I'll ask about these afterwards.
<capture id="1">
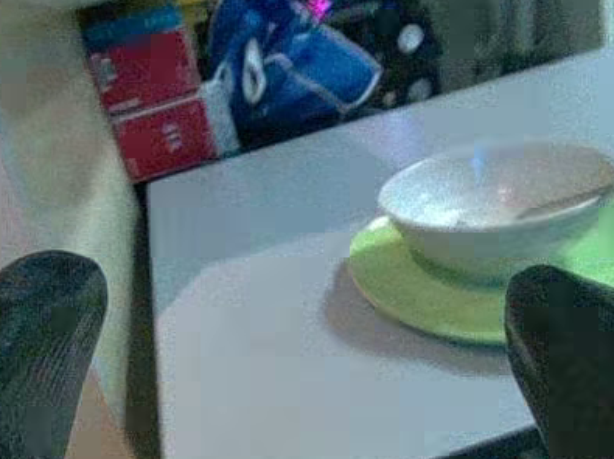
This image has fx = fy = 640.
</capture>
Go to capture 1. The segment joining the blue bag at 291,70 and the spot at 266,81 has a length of 0.04 m.
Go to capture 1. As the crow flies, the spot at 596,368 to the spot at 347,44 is 0.98 m.
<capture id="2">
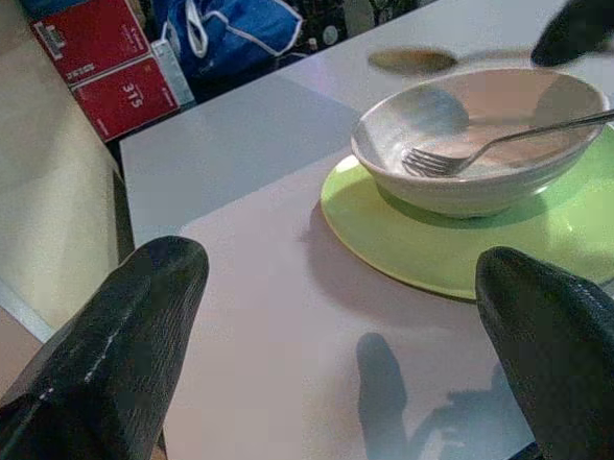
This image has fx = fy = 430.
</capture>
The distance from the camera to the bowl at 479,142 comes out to 0.32 m.
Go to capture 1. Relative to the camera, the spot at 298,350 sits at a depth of 0.41 m.
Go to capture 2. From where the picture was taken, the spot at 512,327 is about 0.09 m away.
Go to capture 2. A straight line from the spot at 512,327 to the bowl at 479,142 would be 0.27 m long.
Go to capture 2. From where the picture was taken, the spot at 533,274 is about 0.08 m away.
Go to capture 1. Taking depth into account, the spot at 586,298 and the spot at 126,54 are 0.89 m apart.
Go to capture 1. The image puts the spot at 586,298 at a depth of 0.09 m.
